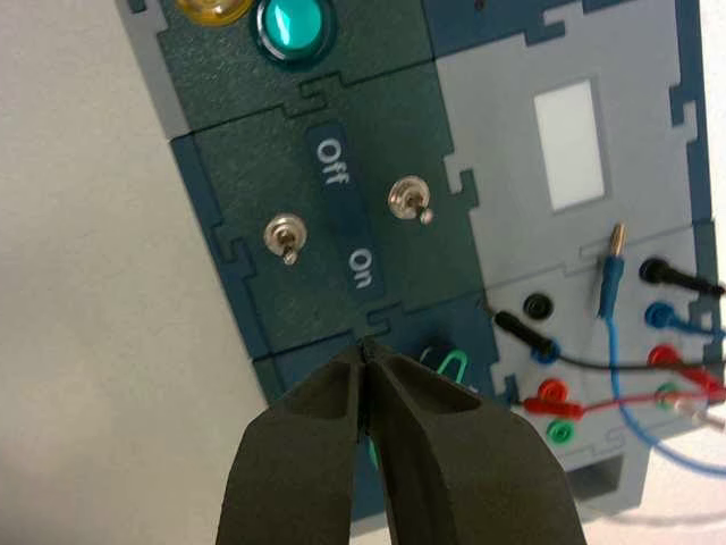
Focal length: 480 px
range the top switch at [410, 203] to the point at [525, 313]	7.4 cm
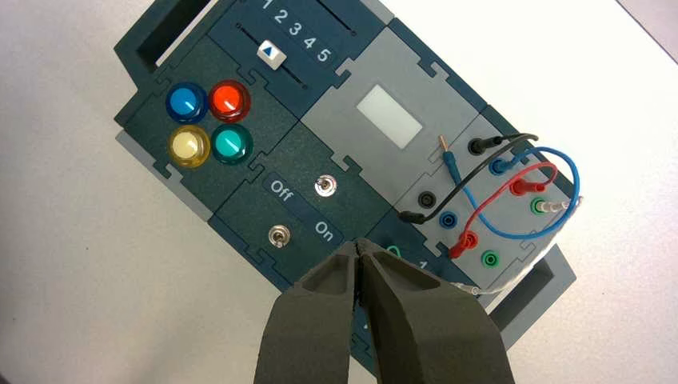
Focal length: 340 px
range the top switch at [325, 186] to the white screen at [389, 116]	7.3 cm
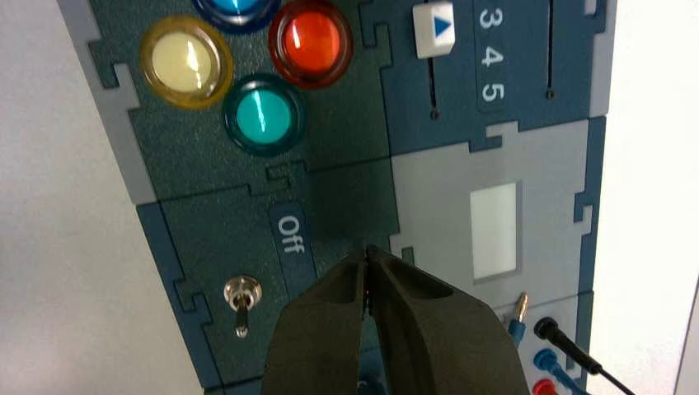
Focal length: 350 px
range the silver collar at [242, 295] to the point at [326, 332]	9.2 cm
